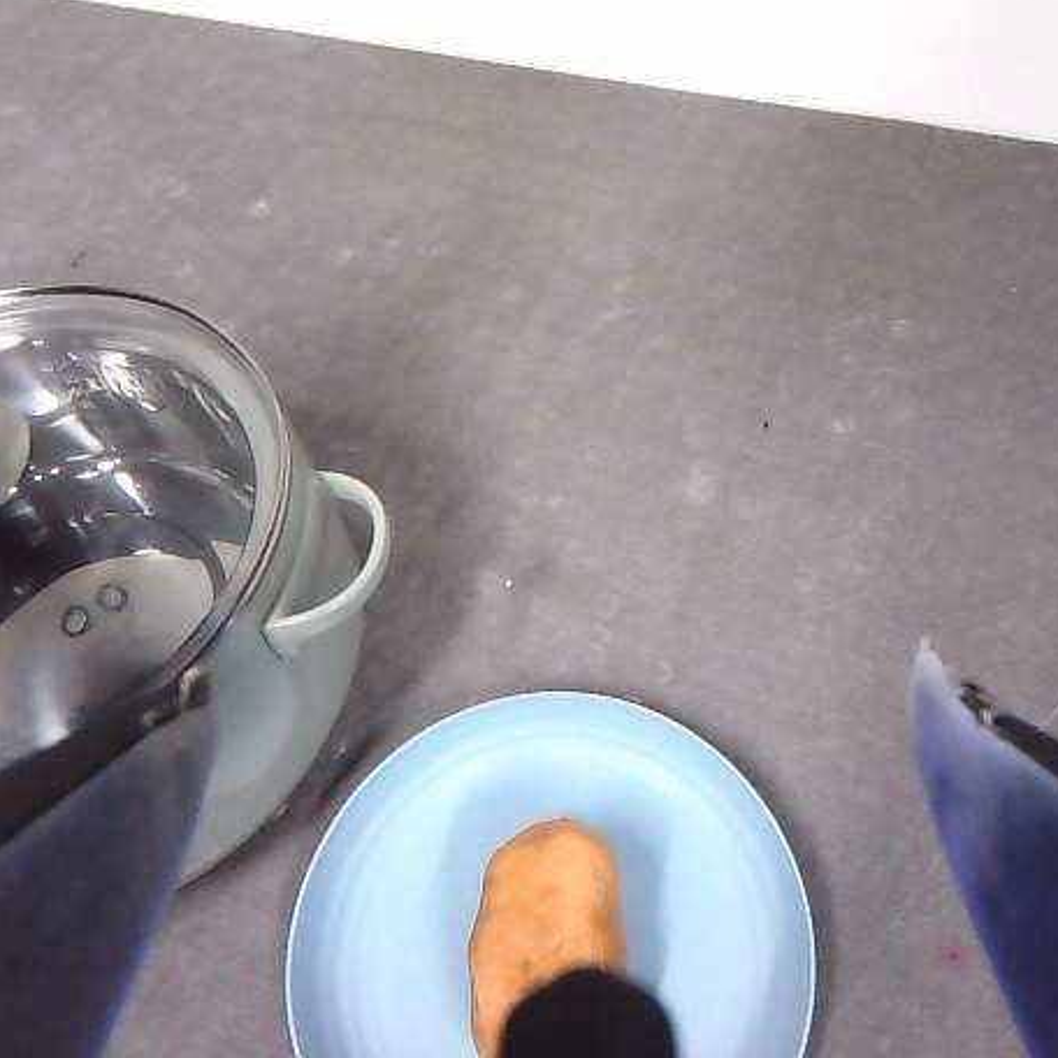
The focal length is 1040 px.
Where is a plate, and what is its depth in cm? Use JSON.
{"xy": [720, 931], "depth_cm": 41.8}
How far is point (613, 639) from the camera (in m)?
0.50
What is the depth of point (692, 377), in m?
0.59
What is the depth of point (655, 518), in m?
0.54
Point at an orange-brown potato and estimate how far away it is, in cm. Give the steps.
Position in the image: (548, 919)
Edge pixels: (472, 941), (623, 932)
Apparent span = sqrt((623 - 472)^2 + (941 - 932)^2) = 151 px
Physical span: about 5.4 cm
Depth = focal length * physical span / apparent span = 1040 * 5.4 / 151 = 37.2 cm
